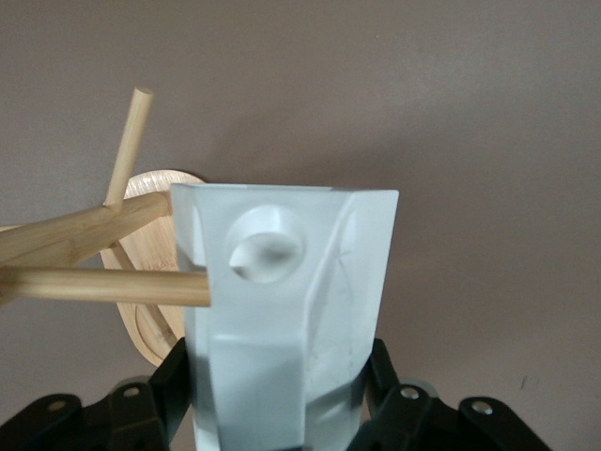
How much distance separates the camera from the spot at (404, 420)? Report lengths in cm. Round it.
10 centimeters from the camera.
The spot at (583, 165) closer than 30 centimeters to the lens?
nope
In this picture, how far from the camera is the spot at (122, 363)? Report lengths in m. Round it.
Maybe 0.38 meters.
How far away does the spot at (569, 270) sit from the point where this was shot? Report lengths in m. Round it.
About 0.45 meters from the camera.
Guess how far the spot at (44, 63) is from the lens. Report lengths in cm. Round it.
32 centimeters, roughly.
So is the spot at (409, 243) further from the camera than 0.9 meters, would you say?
nope
